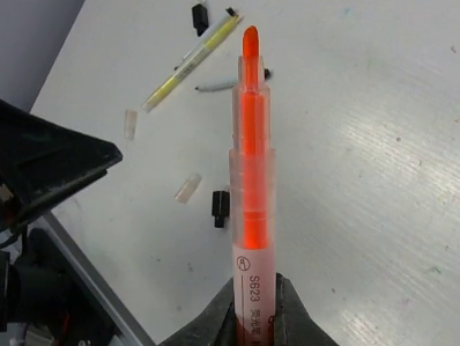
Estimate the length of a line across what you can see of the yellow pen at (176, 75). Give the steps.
Physical span ≈ 14.5 cm
Edge pixels: (144, 110), (237, 12)
Span in pixels = √((237 - 144)² + (110 - 12)²) = 135 px
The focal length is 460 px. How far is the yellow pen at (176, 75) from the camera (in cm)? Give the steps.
Distance from the camera = focal length × physical span / span in pixels = 460 × 14.5 / 135 = 49.4 cm
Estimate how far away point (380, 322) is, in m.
0.333
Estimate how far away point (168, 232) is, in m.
0.460
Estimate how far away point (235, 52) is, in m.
0.448
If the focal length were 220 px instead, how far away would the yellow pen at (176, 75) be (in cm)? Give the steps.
Distance from the camera = focal length × physical span / span in pixels = 220 × 14.5 / 135 = 23.6 cm
